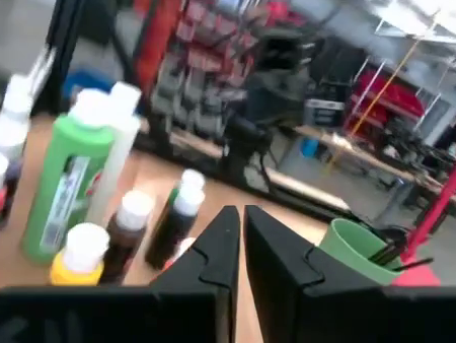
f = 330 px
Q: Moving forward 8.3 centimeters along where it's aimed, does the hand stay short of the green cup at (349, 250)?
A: Yes
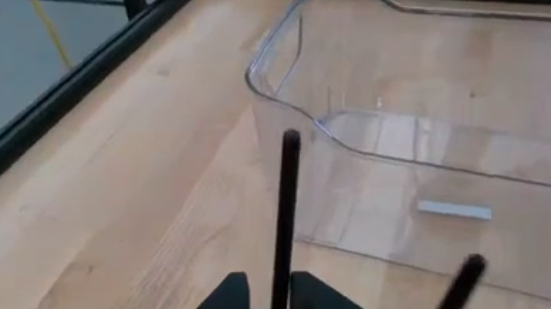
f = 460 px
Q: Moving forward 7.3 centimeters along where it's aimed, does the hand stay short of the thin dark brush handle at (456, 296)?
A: Yes
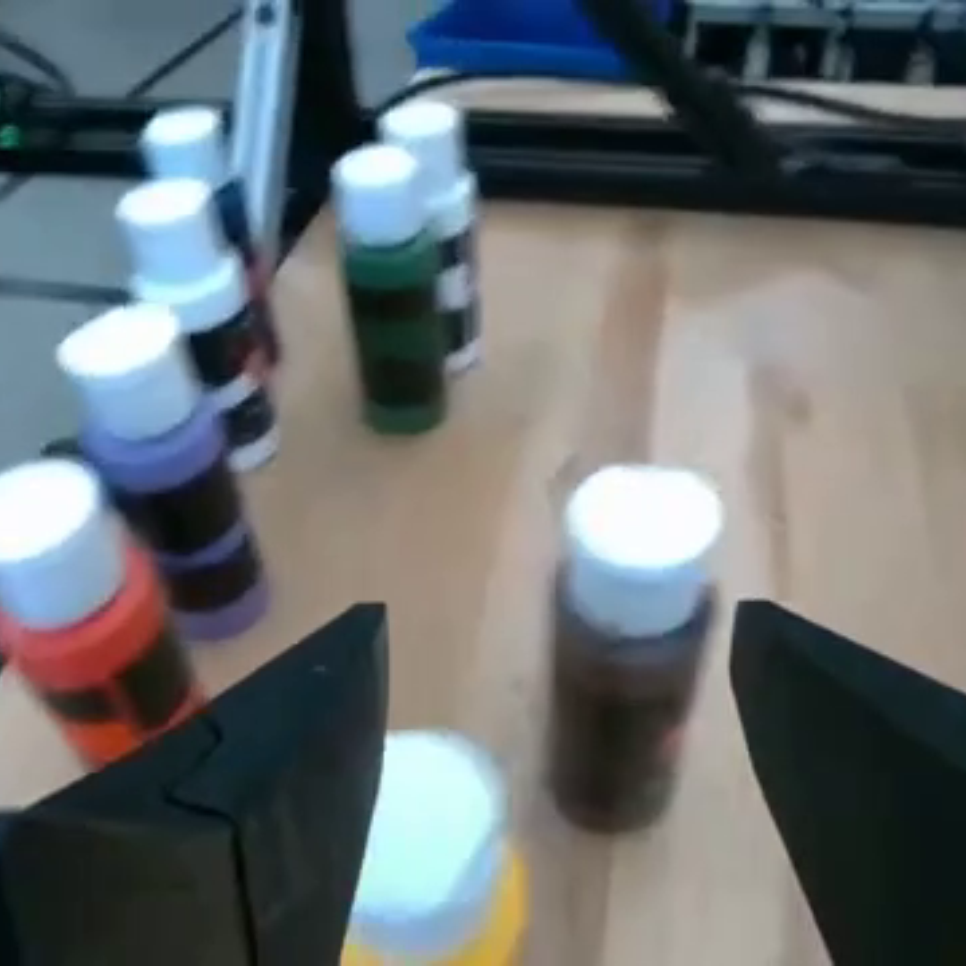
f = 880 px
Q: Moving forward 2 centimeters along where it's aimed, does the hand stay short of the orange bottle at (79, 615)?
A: Yes
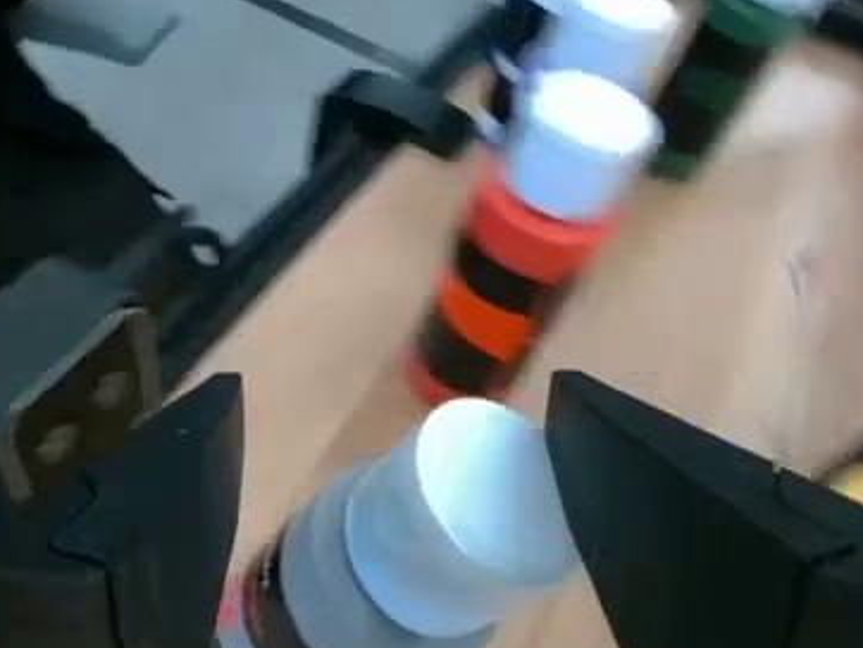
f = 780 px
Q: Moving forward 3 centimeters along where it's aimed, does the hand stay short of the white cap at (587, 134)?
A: Yes
